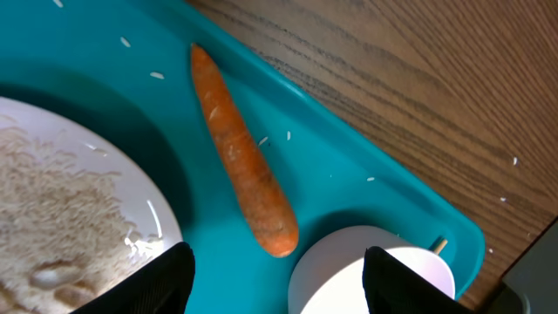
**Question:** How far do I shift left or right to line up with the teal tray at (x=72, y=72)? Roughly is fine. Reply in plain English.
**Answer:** Around 10 cm to the left.

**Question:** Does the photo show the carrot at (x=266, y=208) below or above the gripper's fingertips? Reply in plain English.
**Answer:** In the photo, the carrot at (x=266, y=208) is above the gripper's fingertips.

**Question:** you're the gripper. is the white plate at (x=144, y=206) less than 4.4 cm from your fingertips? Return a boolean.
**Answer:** false

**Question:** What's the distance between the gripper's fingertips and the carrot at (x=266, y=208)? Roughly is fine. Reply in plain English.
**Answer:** It measures 6 cm.

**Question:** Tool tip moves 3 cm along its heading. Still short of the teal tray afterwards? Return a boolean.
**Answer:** true

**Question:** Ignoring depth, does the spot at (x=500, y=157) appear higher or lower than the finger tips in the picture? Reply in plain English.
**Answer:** The spot at (x=500, y=157) is higher in the picture.

